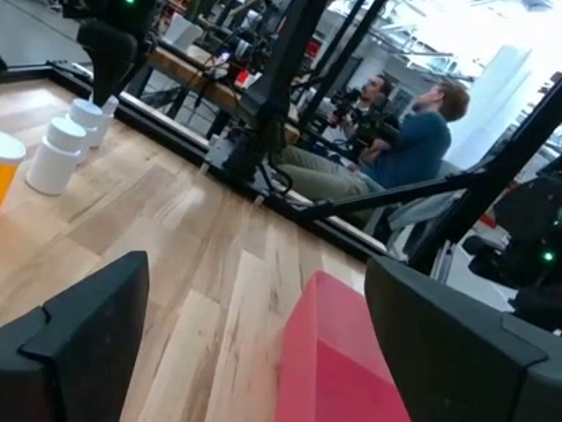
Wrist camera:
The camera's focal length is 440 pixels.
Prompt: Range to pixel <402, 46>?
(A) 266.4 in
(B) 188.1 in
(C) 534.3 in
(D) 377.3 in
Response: B

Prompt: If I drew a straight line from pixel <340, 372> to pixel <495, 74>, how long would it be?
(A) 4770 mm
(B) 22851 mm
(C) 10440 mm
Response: A

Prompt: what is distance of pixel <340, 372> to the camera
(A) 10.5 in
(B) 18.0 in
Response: B

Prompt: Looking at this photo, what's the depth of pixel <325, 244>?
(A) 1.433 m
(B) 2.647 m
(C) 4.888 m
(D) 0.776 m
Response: D

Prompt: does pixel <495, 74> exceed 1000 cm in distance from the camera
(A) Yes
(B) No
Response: B

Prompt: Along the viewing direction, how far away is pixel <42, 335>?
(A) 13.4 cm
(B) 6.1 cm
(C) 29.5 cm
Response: B

